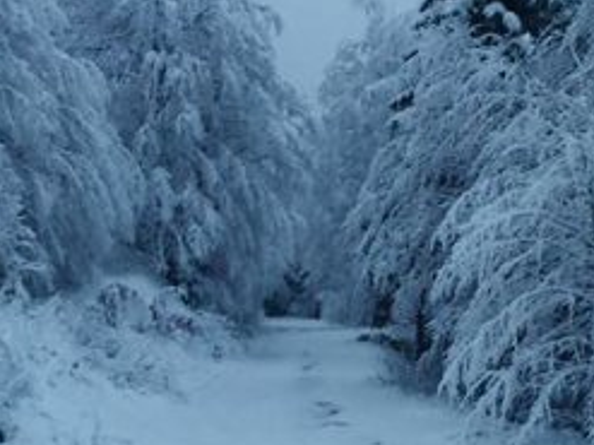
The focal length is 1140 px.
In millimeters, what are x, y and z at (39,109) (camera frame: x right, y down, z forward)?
(-3924, -1703, 18301)

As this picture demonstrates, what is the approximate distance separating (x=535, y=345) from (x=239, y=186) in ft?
42.6

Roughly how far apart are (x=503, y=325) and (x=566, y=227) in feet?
4.13

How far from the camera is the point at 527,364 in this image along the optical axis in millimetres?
11331

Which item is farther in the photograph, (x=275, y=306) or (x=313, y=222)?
(x=275, y=306)

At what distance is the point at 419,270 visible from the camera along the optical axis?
1840cm

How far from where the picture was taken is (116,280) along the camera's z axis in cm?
2135

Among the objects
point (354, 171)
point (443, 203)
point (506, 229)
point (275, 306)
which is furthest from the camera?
point (275, 306)

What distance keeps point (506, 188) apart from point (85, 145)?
8.87 meters

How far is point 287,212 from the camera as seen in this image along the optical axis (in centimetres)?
2538

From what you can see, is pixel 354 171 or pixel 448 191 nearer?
pixel 448 191

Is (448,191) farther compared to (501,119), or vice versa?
(448,191)

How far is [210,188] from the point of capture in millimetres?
23473

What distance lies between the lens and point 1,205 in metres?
17.4

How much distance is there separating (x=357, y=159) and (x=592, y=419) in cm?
2507

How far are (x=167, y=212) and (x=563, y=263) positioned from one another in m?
12.3

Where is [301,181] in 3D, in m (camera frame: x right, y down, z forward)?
(0.15, -0.90, 26.10)

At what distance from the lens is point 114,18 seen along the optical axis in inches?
955

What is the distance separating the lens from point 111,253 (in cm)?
2232

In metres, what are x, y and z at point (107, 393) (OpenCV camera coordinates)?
(-2.39, 2.18, 14.61)

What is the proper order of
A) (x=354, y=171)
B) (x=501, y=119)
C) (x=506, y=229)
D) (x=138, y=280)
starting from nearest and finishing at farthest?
(x=506, y=229), (x=501, y=119), (x=138, y=280), (x=354, y=171)

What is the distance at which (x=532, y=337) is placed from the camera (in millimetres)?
11663

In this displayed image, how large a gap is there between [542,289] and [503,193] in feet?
4.46
